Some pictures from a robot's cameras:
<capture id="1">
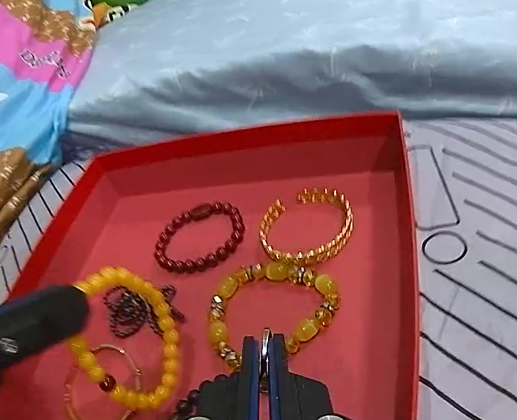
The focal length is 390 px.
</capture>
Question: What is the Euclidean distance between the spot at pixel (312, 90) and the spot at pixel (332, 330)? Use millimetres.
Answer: 268

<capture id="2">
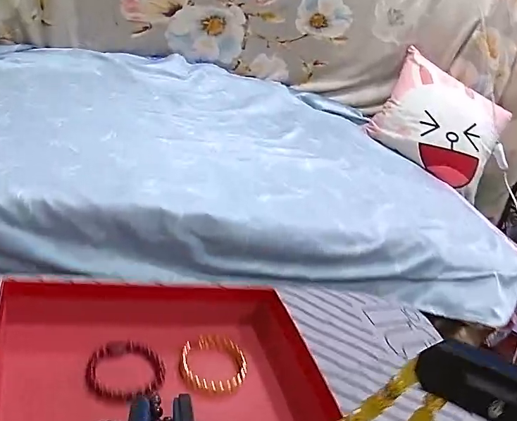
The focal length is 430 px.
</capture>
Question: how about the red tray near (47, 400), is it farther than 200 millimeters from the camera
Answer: Yes.

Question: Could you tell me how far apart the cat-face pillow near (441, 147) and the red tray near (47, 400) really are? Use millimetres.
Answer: 1173

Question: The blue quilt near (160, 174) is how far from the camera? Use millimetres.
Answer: 562

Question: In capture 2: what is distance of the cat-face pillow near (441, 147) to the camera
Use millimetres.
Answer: 1160

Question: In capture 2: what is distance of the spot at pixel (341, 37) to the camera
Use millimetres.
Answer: 1248

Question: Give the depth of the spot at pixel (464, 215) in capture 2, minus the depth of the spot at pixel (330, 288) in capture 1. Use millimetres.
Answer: 753

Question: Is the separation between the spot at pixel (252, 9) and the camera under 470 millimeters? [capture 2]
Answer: No.

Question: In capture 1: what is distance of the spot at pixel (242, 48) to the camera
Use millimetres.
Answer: 410

